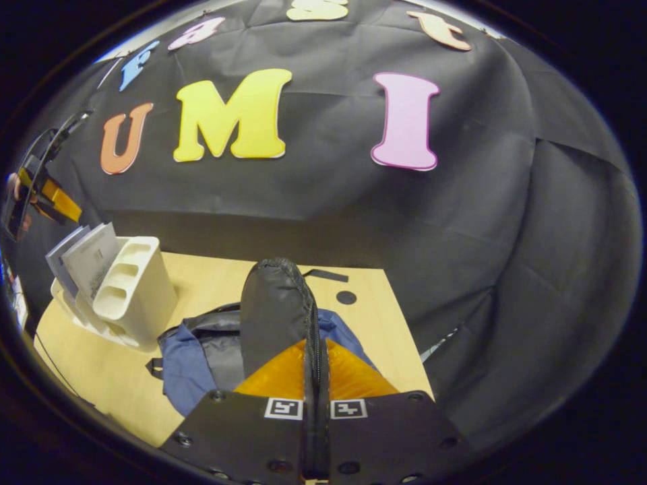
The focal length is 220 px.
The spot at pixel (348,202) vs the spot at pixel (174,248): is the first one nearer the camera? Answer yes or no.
Yes
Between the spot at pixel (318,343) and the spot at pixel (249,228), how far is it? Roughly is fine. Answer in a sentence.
The actual distance between the spot at pixel (249,228) and the spot at pixel (318,343) is close to 22 inches.
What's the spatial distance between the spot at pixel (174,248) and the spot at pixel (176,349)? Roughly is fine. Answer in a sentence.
As the crow flies, the spot at pixel (174,248) to the spot at pixel (176,349) is 20 inches.
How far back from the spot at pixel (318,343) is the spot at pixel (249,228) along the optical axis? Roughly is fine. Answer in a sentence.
The spot at pixel (249,228) is farther from the camera than the spot at pixel (318,343) by 20 inches.
